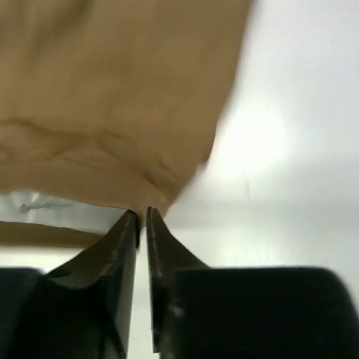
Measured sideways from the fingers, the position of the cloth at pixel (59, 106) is 7.6 cm to the left.
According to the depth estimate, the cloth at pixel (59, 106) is 26.4 cm from the camera.
